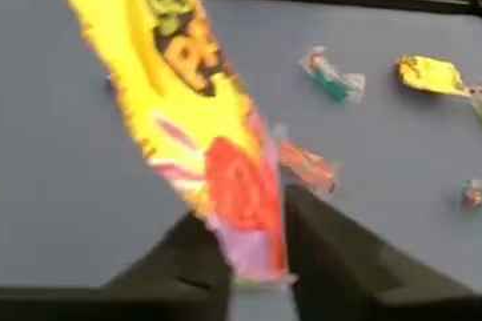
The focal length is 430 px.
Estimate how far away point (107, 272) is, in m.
0.26
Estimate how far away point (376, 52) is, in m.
0.50
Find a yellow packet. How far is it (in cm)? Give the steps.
Location: (432, 75)
Edge pixels: (396, 68), (461, 80)
Size in the image = √((461 - 396)² + (80 - 68)²) = 66 px
Physical size ≈ 7.3 cm
Depth = focal length · physical size / size in the image = 430 · 7.3 / 66 = 47.6 cm
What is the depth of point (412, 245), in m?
0.33
